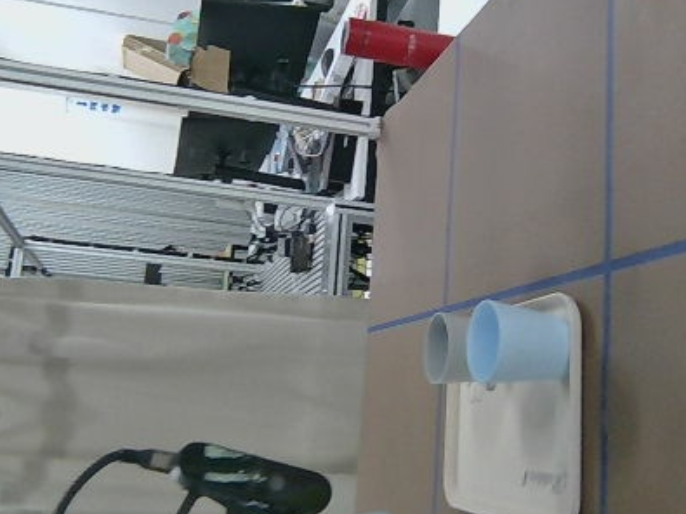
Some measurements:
Camera distance of the spot at pixel (x=332, y=455)? (in centimetres) Tell me briefly.

Maybe 201.6 centimetres.

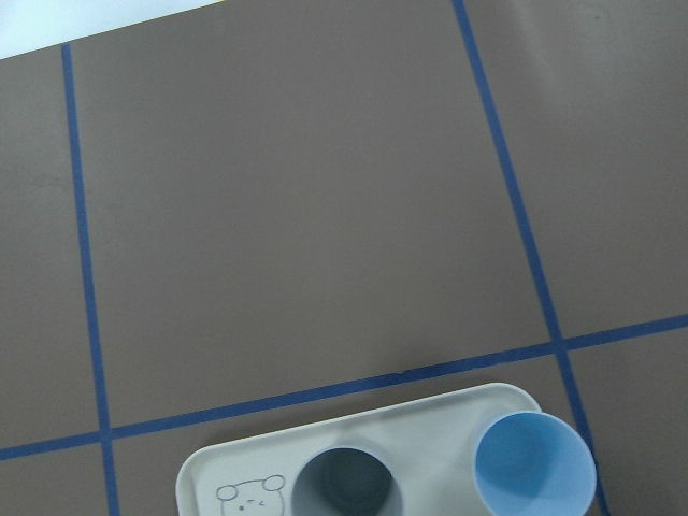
Camera distance of the spot at pixel (x=313, y=67)? (in centimetres) Tell me briefly.

Maybe 48.6 centimetres.

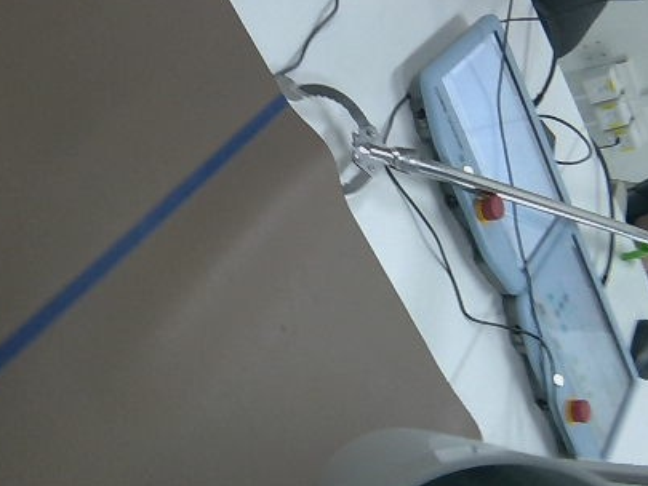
Camera distance of the spot at pixel (x=208, y=298)? (in centimetres) Tell me briefly.

Maybe 45.0 centimetres.

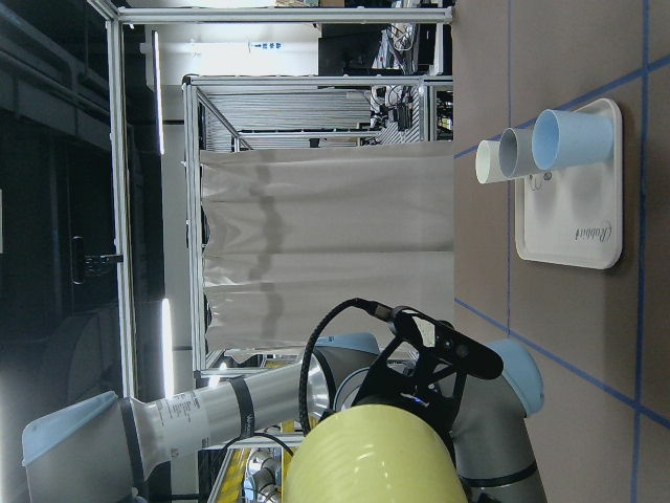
Camera distance of the spot at pixel (x=470, y=281)? (in centimetres) Tell me briefly.

Maybe 122.1 centimetres.

